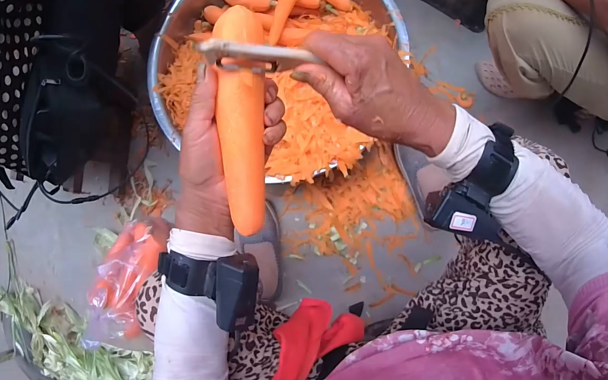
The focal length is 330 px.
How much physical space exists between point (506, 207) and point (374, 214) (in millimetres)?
475

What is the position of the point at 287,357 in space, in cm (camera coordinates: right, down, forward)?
(-1.9, 20.4, 36.4)

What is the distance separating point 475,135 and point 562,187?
100 millimetres

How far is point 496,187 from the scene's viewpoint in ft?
0.800

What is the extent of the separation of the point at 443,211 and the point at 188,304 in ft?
0.764

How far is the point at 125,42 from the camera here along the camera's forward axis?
80.9 centimetres

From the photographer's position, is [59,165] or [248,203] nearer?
[248,203]

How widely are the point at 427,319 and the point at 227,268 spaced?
1.056ft

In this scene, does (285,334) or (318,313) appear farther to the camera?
(318,313)

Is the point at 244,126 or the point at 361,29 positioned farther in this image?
the point at 361,29

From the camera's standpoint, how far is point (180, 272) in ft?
0.887

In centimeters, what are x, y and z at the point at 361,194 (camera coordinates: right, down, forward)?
(12.9, 1.1, 73.3)

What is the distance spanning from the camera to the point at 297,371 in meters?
0.365

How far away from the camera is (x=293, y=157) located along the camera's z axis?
59.7 centimetres

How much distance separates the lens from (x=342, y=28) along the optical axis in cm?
68.7

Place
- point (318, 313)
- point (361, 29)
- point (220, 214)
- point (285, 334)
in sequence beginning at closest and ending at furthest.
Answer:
point (220, 214), point (285, 334), point (318, 313), point (361, 29)

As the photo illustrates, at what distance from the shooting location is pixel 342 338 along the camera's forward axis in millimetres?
452

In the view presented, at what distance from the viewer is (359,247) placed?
2.397 ft

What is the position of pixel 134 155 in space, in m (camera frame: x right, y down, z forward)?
(-0.438, -0.084, 0.770)

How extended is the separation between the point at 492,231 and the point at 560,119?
0.754 m

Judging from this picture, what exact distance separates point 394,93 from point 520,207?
14.8 centimetres

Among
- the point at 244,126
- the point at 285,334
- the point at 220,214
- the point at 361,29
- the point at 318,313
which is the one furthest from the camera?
the point at 361,29

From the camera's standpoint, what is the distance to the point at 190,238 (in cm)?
27.3
